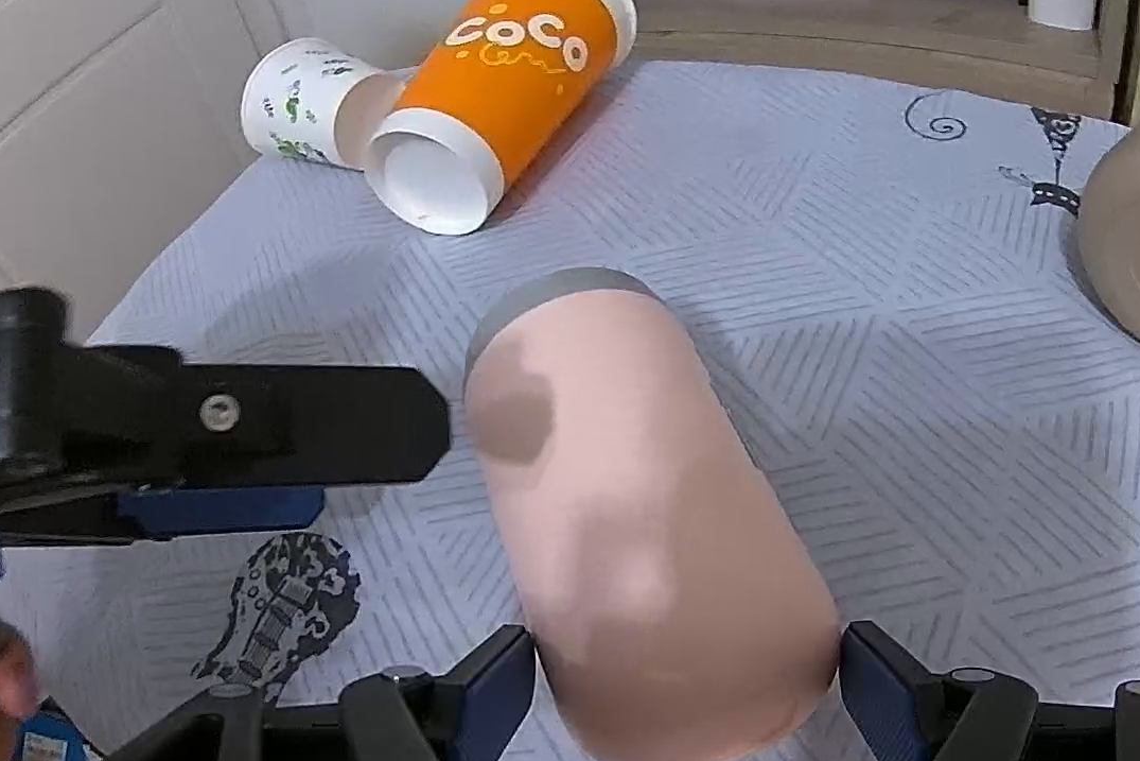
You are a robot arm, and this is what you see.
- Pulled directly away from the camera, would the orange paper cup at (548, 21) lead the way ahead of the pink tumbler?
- yes
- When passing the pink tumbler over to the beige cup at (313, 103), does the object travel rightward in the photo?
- no
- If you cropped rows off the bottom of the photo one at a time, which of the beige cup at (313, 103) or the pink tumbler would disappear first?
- the pink tumbler
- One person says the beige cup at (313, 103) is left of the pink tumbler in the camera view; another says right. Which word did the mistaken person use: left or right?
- right
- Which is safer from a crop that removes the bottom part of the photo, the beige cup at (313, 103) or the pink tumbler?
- the beige cup
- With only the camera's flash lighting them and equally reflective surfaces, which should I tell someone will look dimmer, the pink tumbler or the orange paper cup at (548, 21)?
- the orange paper cup
